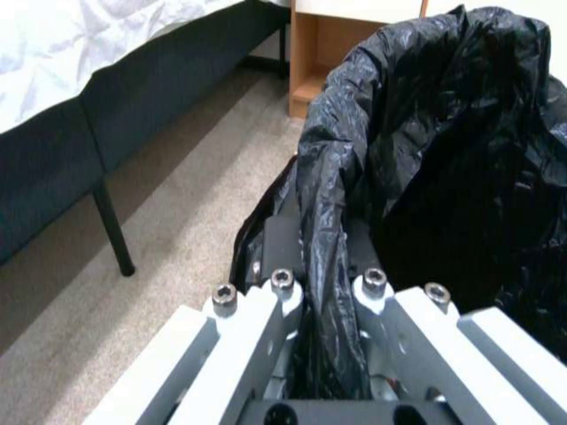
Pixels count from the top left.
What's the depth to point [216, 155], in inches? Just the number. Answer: 36.1
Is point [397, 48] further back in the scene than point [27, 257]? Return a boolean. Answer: False
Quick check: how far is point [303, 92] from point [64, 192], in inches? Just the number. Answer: 31.9
